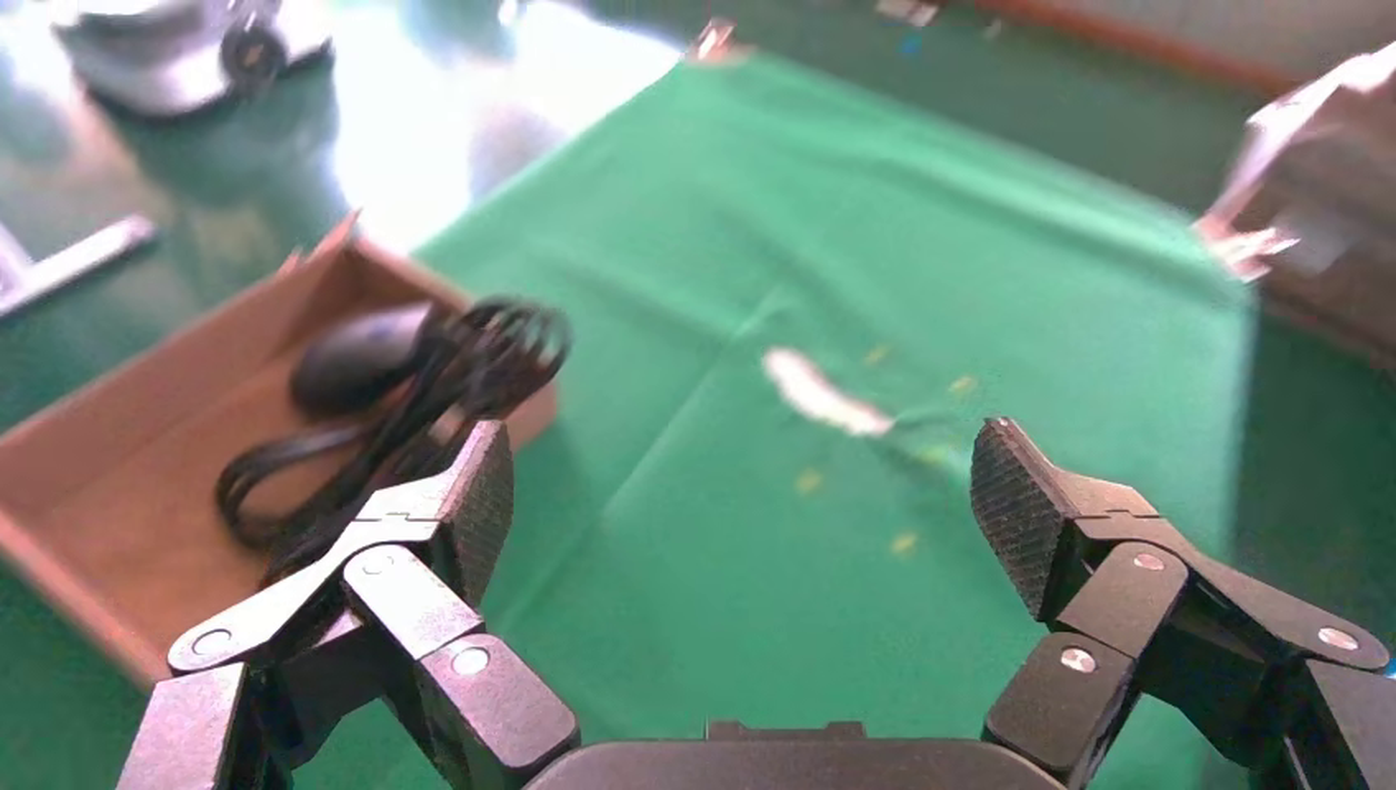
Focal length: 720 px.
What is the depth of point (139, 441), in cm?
41.9
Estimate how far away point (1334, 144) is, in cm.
154.4
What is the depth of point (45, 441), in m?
0.378
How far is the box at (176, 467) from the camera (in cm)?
39.0
